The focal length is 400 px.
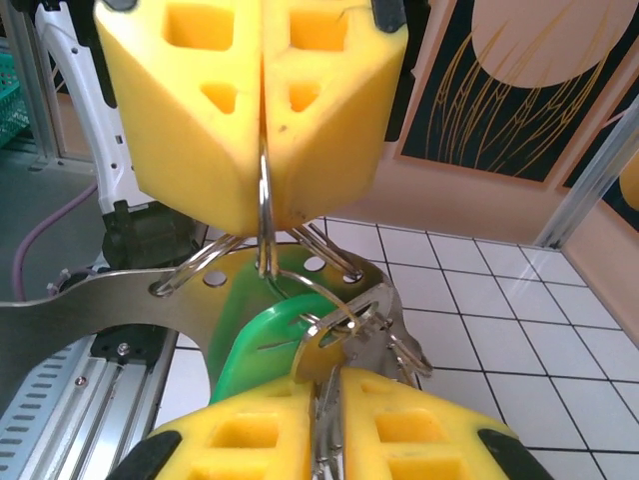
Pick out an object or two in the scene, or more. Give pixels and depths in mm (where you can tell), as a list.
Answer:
- flat grey metal plate [110, 300]: 102 mm
- keyring [264, 205]

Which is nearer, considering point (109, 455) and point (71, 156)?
point (109, 455)

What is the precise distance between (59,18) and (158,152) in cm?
40.8

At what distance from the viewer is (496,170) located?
77.2cm

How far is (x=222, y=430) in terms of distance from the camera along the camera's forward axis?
2.67 inches

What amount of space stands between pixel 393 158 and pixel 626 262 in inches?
18.25

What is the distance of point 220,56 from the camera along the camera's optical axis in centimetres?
5.8

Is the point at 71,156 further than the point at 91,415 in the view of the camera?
Yes

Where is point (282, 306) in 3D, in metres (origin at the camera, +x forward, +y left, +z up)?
(0.091, 0.009, -0.014)

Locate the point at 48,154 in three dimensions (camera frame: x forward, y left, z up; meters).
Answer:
(0.680, 0.472, 0.156)

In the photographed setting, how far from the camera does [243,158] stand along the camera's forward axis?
0.171 feet

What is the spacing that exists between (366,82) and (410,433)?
61 mm

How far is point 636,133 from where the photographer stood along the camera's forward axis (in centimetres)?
70.8

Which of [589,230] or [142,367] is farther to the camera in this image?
[589,230]

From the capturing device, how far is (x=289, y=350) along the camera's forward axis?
0.092m

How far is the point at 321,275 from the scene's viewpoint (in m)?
0.098

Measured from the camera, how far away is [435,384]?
0.495 m

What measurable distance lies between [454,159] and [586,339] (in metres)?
0.378
